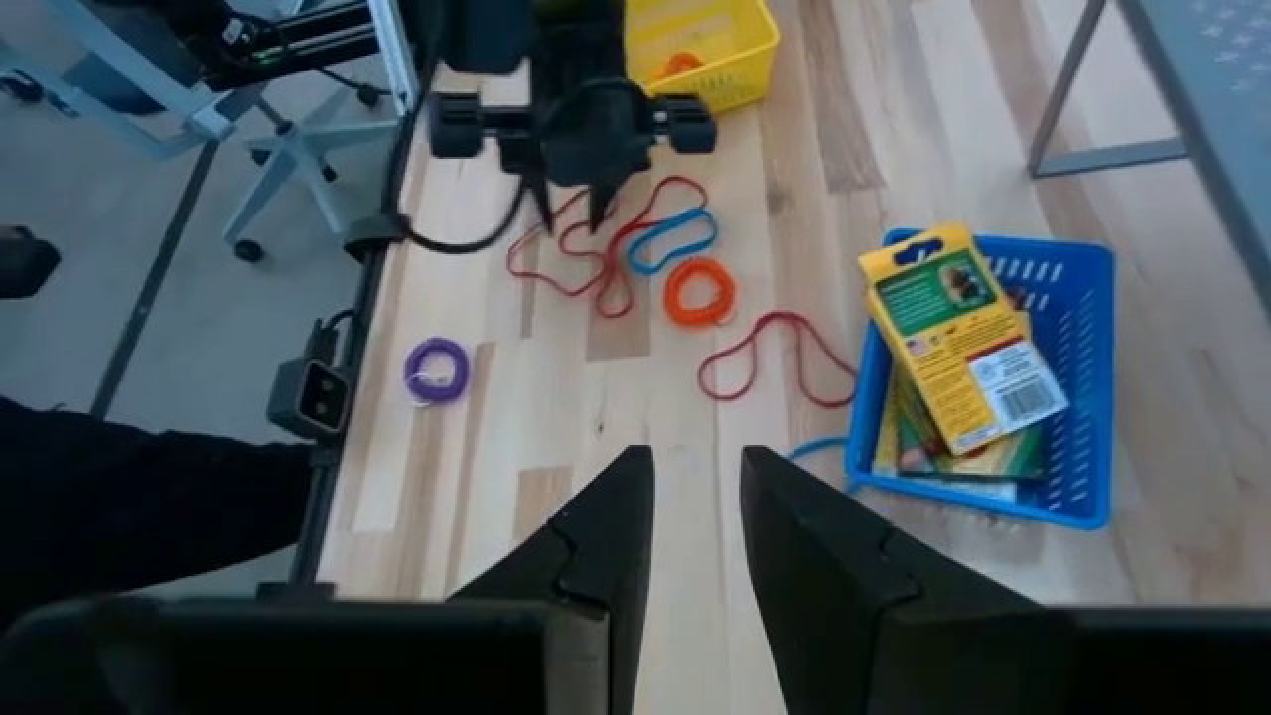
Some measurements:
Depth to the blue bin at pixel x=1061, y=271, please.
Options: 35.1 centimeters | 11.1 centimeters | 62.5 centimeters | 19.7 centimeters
35.1 centimeters
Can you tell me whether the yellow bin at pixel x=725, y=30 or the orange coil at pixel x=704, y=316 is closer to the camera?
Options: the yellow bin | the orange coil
the orange coil
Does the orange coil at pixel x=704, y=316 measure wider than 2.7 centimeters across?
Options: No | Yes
Yes
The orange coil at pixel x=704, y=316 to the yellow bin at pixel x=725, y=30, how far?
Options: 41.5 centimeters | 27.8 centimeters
27.8 centimeters
